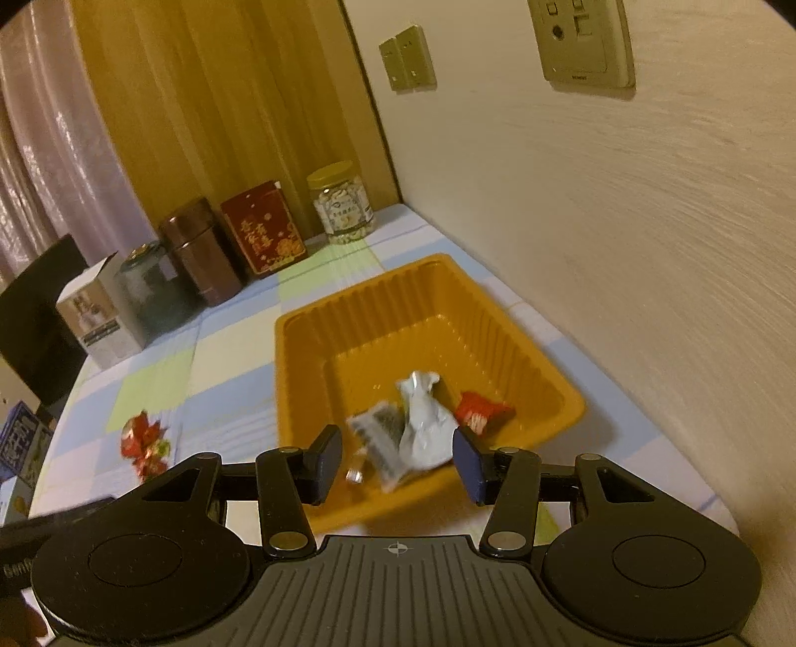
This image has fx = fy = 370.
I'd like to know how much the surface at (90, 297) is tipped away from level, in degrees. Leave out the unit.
90
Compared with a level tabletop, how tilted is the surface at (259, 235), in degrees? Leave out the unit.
89
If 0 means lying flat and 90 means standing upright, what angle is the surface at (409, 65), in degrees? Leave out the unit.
88
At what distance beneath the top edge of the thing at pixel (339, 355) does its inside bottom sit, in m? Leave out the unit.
0.065
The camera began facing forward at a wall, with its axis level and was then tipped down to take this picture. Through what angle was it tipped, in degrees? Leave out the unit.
37
